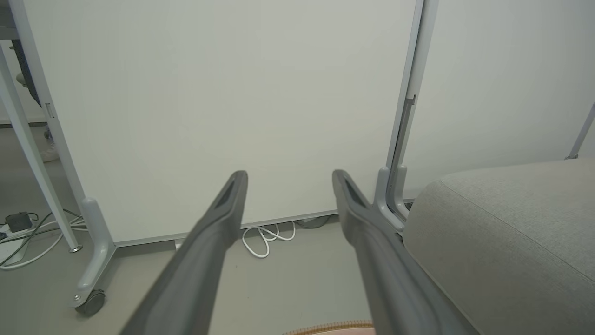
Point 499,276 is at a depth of 39 centimeters.
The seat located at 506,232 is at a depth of 40 centimeters.
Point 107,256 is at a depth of 66 centimeters.
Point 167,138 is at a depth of 62 centimeters.
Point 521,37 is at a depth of 78 centimeters.
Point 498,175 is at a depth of 54 centimeters.
